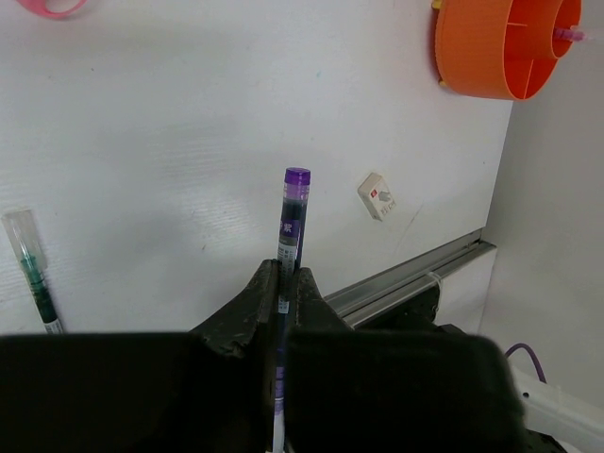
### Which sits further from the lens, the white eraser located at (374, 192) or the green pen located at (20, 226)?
The white eraser.

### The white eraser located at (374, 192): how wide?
Approx. 0.034 m.

